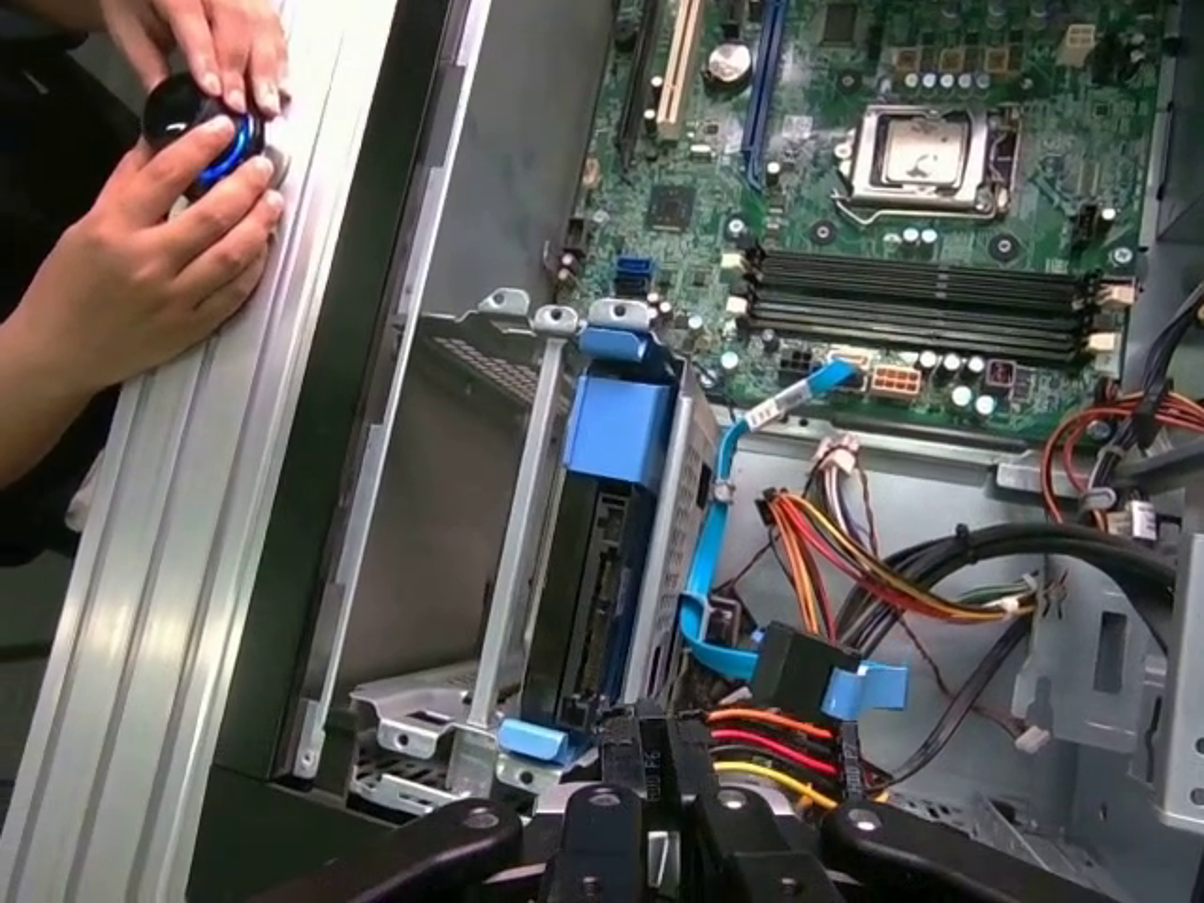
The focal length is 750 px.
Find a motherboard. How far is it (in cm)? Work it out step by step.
Position in the image: (892, 187)
Edges: (583, 176), (1139, 226)
Size in the image = √((1139 - 583)² + (226 - 176)²) = 558 px
Real size ≈ 24.6 cm
Depth = focal length × real size / size in the image = 750 × 24.6 / 558 = 33.1 cm
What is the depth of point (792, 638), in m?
0.17
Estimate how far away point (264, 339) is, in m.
0.43
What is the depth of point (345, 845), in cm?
18.5
